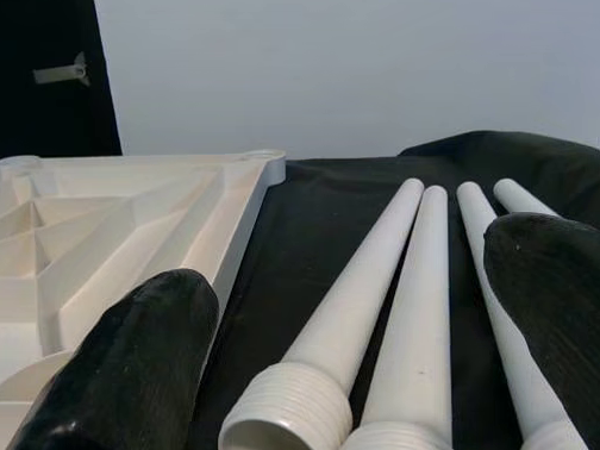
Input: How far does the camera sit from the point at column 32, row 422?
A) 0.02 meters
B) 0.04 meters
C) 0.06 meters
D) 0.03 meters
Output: C
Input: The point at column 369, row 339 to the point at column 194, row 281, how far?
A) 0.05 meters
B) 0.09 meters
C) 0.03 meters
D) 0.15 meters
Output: D
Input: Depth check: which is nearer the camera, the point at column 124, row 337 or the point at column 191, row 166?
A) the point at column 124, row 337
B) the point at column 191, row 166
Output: A
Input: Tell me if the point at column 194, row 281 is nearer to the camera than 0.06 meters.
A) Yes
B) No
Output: B
